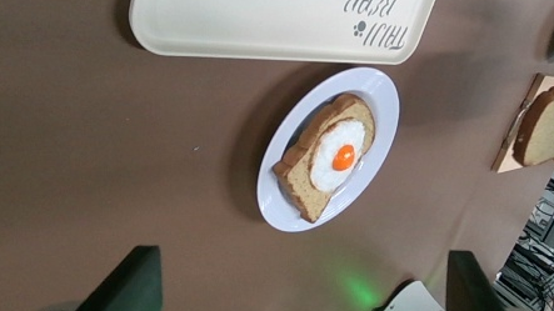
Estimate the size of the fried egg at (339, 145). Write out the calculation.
Real size ≈ 8.7 cm
Edge pixels: (324, 191), (348, 120)
Apparent size = √((348 - 324)² + (191 - 120)²) = 75 px
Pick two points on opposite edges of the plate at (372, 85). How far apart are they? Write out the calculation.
Real size ≈ 21.7 cm
Edge pixels: (275, 228), (380, 71)
Apparent size = √((380 - 275)² + (228 - 71)²) = 189 px
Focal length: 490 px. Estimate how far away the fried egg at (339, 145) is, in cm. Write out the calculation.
Distance = focal length × real size / apparent size = 490 × 8.7 / 75 = 56.8 cm
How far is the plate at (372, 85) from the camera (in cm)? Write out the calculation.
Distance = focal length × real size / apparent size = 490 × 21.7 / 189 = 56.3 cm
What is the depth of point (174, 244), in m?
0.501
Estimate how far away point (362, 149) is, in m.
0.591
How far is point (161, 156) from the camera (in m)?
0.442
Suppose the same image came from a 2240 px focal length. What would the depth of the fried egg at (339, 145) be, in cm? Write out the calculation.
Distance = focal length × real size / apparent size = 2240 × 8.7 / 75 = 259.8 cm
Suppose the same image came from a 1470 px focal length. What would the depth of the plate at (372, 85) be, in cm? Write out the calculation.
Distance = focal length × real size / apparent size = 1470 × 21.7 / 189 = 168.8 cm
